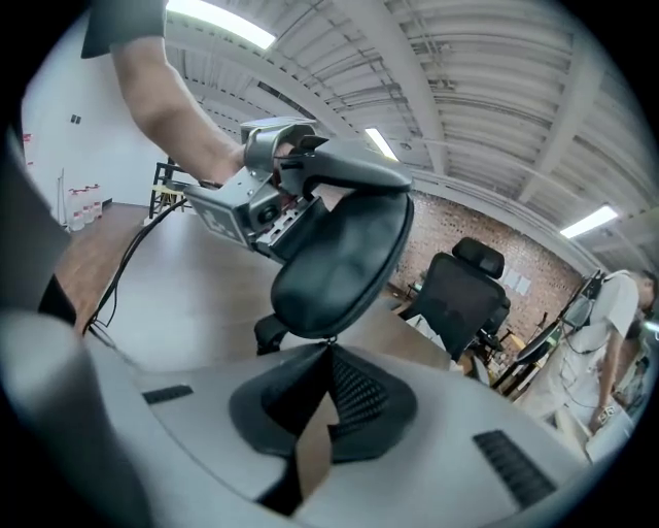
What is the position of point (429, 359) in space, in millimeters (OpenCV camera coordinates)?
(299, 287, 365)

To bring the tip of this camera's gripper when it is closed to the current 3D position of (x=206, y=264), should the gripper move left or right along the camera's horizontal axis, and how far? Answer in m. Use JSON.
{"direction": "left", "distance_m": 0.352}

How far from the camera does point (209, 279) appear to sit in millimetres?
339

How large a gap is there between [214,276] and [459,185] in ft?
12.44

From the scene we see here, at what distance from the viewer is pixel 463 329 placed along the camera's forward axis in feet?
2.20

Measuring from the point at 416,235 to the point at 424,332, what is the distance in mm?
2989

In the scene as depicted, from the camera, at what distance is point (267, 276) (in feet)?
1.56

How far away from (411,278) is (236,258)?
11.434ft

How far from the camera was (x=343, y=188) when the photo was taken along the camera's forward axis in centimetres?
12.6

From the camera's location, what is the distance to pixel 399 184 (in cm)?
11.4

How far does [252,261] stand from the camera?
0.53 meters

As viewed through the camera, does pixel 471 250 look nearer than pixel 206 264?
No

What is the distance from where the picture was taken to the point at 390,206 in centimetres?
12.0

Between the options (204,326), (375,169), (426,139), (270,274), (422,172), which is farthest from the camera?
(422,172)

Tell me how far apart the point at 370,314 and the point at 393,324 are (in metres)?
0.09

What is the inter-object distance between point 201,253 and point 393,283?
11.979ft

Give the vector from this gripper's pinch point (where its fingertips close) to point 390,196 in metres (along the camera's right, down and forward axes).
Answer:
(0.060, -0.108, 0.014)

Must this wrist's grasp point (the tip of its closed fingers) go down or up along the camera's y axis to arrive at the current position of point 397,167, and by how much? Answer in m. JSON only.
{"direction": "up", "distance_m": 0.135}

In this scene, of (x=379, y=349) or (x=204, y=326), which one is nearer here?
(x=204, y=326)

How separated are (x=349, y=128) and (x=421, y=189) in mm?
2080

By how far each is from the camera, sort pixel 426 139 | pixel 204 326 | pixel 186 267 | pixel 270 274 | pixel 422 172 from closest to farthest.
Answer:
1. pixel 204 326
2. pixel 186 267
3. pixel 270 274
4. pixel 426 139
5. pixel 422 172

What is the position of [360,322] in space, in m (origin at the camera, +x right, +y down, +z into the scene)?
(0.097, 0.180, 0.440)

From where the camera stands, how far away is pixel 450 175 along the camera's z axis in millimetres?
2626

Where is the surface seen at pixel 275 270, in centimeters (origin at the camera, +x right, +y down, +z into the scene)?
(-19.0, 3.1, 53.9)

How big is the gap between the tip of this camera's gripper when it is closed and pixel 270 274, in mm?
431

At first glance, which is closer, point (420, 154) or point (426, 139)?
point (426, 139)

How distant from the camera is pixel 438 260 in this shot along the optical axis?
0.85 meters
